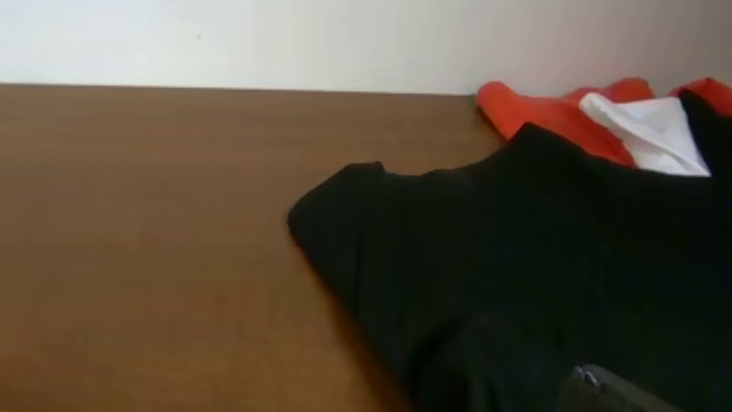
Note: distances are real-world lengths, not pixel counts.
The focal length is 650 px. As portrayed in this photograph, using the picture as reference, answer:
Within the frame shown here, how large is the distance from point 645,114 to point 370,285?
291 mm

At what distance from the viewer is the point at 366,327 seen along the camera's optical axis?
1.084 ft

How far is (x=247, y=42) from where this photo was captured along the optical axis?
590mm

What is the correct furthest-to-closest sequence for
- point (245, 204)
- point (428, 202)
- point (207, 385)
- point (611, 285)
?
point (245, 204), point (428, 202), point (611, 285), point (207, 385)

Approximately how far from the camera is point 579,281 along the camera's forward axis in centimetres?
36.7

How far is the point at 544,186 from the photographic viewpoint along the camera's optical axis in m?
0.451

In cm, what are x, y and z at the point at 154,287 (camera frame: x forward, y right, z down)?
(36.7, -12.4, 4.8)

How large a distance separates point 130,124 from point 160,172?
87mm

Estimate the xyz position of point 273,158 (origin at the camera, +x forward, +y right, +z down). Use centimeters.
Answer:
(50.9, -7.4, -3.8)

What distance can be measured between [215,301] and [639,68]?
0.482m

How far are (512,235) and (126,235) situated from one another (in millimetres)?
239

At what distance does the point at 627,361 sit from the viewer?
308 mm

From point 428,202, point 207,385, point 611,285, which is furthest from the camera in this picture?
point 428,202

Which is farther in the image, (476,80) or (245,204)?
(476,80)

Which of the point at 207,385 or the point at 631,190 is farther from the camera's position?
the point at 631,190

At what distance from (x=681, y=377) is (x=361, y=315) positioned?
13.9 cm

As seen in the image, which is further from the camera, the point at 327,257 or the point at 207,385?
the point at 327,257

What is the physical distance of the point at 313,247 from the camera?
15.74 inches

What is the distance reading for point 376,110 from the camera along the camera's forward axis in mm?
597

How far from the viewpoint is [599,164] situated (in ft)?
1.513

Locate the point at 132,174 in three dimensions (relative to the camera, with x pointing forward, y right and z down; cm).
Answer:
(46.8, -17.7, -2.4)

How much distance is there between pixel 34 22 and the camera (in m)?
0.553

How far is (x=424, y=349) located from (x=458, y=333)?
0.94 inches
